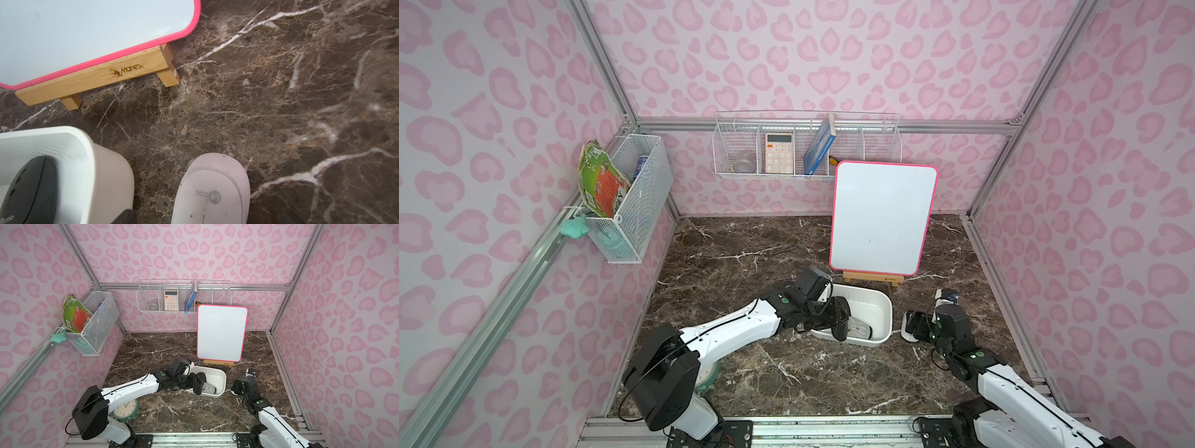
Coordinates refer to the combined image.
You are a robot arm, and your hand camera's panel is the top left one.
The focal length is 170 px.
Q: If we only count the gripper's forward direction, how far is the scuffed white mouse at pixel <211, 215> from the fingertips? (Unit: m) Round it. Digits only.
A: 0.02
